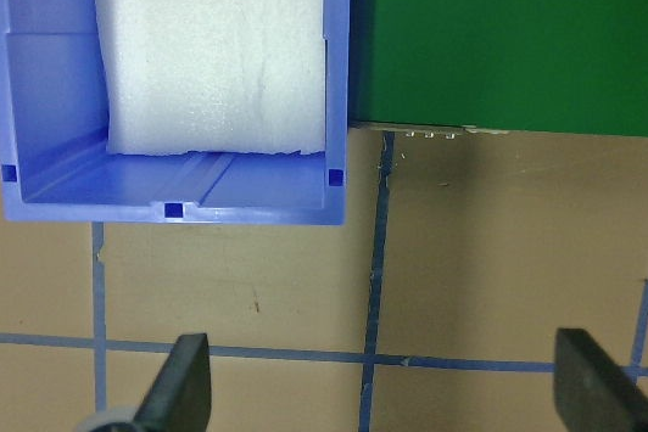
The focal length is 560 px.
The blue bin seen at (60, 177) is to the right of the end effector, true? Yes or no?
no

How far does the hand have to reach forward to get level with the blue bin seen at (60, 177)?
212 millimetres

